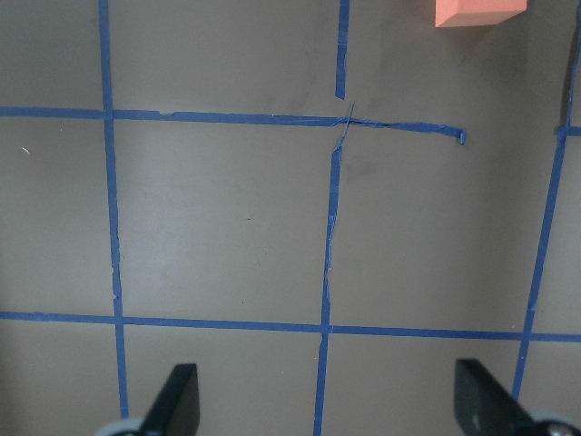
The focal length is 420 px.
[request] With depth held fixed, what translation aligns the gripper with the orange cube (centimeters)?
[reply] 13.3 centimeters to the right; 21.8 centimeters up
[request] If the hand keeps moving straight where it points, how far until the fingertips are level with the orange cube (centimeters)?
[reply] 25.0 centimeters
